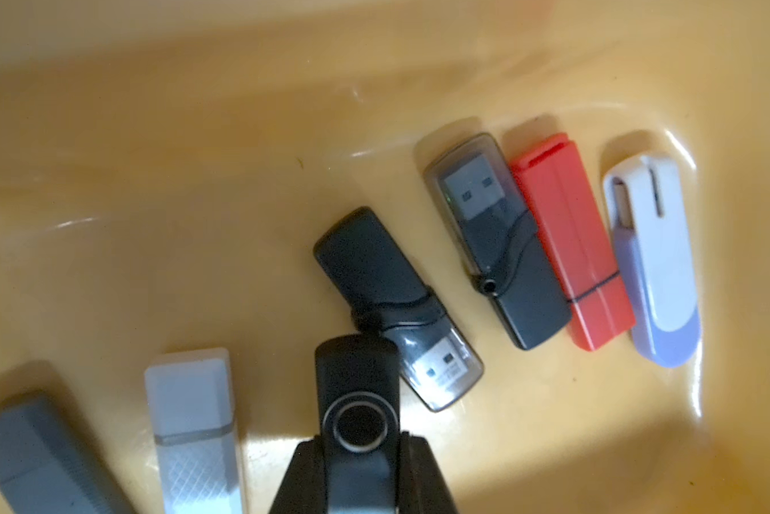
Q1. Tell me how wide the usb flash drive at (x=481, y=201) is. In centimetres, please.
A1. 2.0 centimetres

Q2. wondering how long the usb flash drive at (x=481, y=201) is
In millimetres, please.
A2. 55 millimetres

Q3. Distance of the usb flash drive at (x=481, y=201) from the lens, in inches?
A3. 3.8 inches

